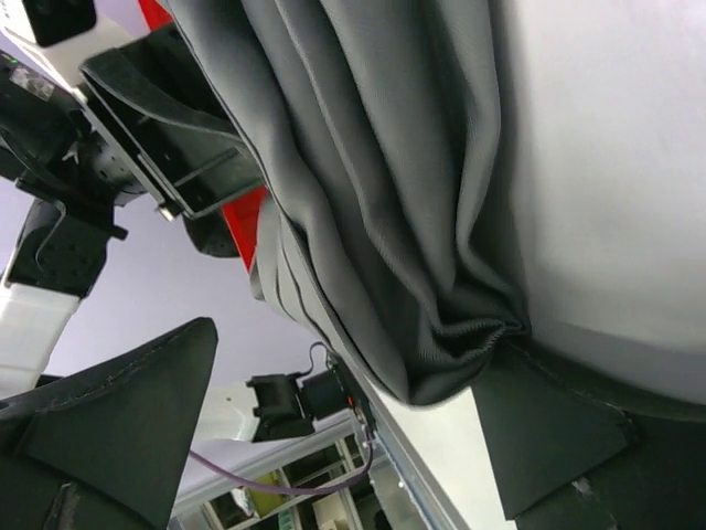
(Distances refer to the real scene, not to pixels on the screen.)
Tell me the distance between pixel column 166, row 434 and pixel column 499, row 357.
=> about 8.9 centimeters
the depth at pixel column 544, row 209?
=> about 8.7 centimeters
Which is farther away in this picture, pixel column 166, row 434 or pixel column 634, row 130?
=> pixel column 166, row 434
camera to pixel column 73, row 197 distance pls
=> about 32.6 centimeters
